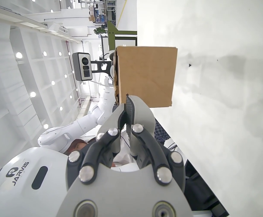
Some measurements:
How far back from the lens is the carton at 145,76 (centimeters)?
13.7 cm
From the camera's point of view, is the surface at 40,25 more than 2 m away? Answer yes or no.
yes
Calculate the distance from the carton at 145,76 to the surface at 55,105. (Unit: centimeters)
541.9 cm
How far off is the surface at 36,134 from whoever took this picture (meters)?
3.532 m
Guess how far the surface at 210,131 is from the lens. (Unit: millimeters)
221 mm
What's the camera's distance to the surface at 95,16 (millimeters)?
3448 mm
